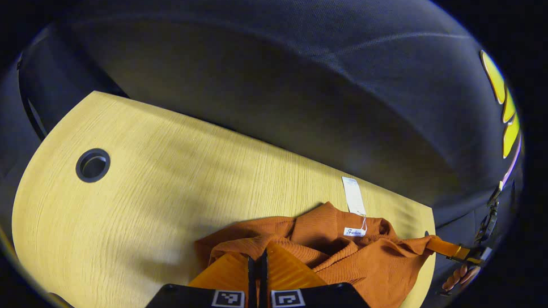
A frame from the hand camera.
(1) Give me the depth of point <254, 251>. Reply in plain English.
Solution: Its depth is about 0.113 metres.
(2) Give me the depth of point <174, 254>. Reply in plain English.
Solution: Its depth is about 0.148 metres.
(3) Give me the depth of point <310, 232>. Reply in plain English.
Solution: Its depth is about 0.204 metres.
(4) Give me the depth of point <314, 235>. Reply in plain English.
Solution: Its depth is about 0.202 metres.
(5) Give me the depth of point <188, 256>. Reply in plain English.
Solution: Its depth is about 0.153 metres.
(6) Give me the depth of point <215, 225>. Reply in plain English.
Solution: Its depth is about 0.187 metres.
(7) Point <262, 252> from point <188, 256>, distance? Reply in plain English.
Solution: Approximately 0.106 metres.
